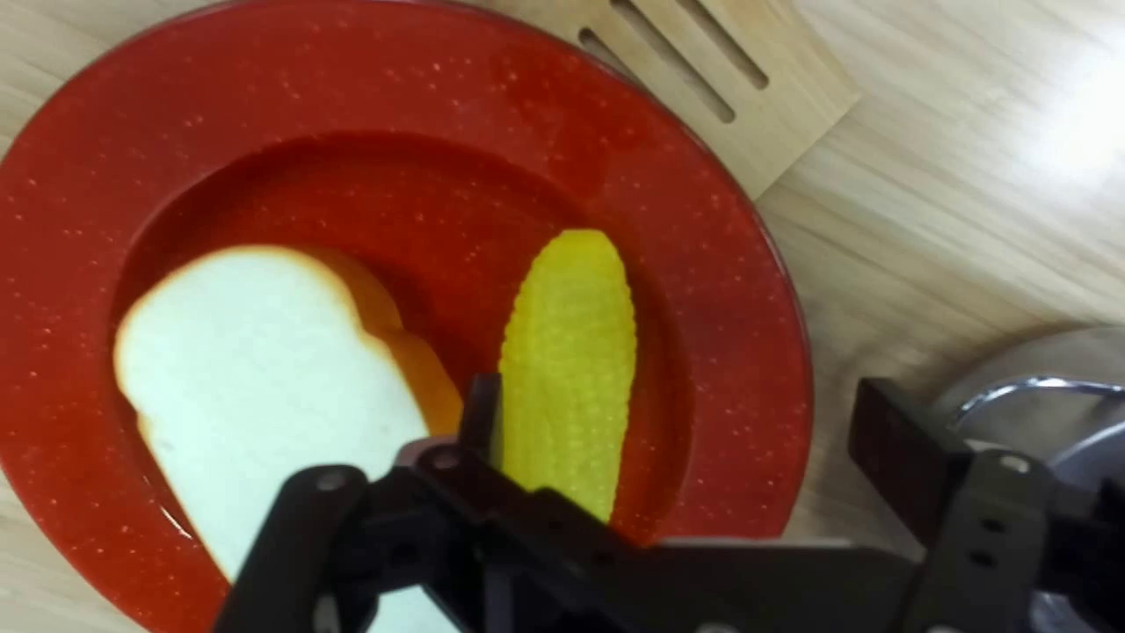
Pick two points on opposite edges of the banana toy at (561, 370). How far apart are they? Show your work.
Real size ≈ 3.9 cm
Edge pixels: (498, 362), (633, 380)
Apparent size = √((633 - 498)² + (380 - 362)²) = 136 px
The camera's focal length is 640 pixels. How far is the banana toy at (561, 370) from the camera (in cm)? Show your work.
Depth = focal length · real size / apparent size = 640 · 3.9 / 136 = 18.4 cm
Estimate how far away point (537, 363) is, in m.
0.175
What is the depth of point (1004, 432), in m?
0.177
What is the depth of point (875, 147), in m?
0.186
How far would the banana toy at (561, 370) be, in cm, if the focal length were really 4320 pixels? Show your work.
Depth = focal length · real size / apparent size = 4320 · 3.9 / 136 = 123.9 cm
